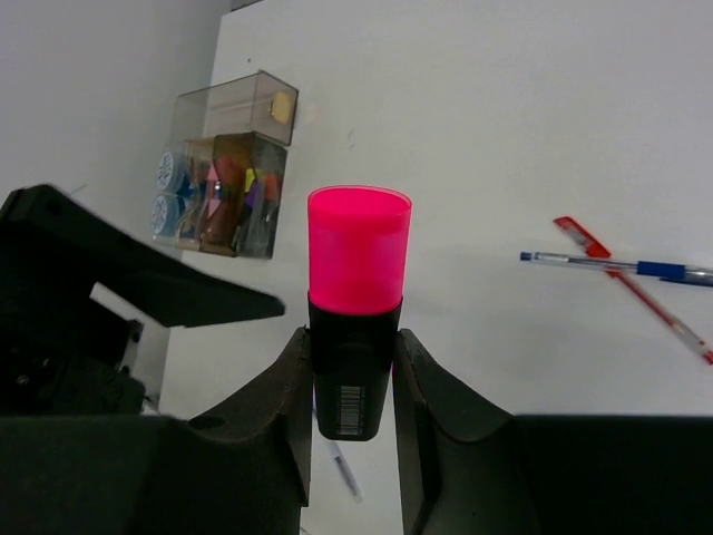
depth from camera for the pink cap @ 357,249
a. 11 centimeters
b. 1 centimeter
c. 5 centimeters
d. 3 centimeters
a
How far from the camera would you say the divided container @ 230,166 is?
a. 123 centimeters
b. 29 centimeters
c. 59 centimeters
c
Can you tell me which is farther away, the spot at 592,117 or the spot at 50,225?
a. the spot at 50,225
b. the spot at 592,117
b
The spot at 344,148: how much farther than the spot at 457,365?
a. 7 centimeters
b. 12 centimeters
b
checking depth order, the spot at 563,47 or the spot at 313,185 nearer the camera?
a. the spot at 563,47
b. the spot at 313,185
a
